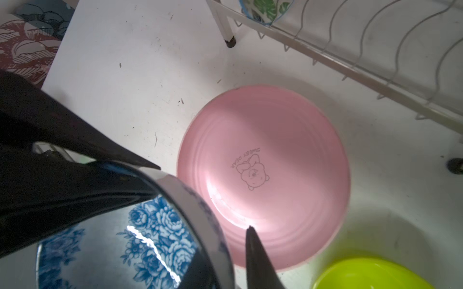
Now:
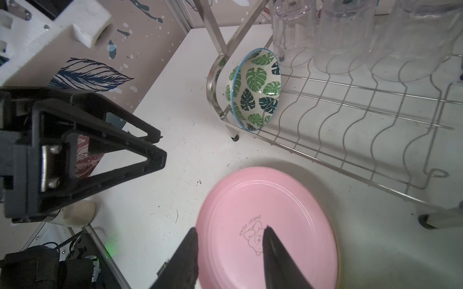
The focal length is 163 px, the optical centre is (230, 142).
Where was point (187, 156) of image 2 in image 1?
[164, 66]
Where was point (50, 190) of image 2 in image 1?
moved
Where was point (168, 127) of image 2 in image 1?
[135, 21]
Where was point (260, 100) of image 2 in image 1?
out of view
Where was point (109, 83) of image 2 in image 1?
out of view
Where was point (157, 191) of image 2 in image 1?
[129, 111]
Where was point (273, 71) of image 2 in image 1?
out of view
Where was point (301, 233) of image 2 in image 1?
[305, 169]
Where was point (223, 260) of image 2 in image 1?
[211, 190]
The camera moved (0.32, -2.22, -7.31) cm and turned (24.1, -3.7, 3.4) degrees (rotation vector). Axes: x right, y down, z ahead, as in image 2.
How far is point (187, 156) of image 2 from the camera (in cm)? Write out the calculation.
Match in image 1: (164, 66)
Lens distortion: small, but non-square pixels can throw off triangulation
Estimated depth ≈ 40.0 cm
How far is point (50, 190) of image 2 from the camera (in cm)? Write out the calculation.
Match in image 1: it moved, so can't triangulate
Estimated depth ≈ 9.7 cm
